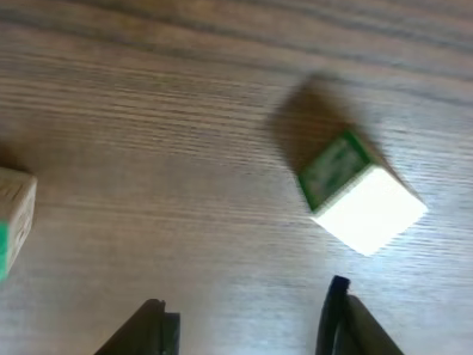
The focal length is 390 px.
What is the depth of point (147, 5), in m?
0.123
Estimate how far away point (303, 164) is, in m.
0.162
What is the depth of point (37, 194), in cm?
15.9
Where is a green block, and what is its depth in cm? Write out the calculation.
Position in the image: (342, 161)
Opposite edges: (303, 192), (361, 145)
Size in the image = √((361 − 303)² + (192 − 145)²) = 75 px
Physical size ≈ 2.9 cm
Distance from the camera = focal length × physical size ÷ size in the image = 390 × 2.9 ÷ 75 = 15.1 cm
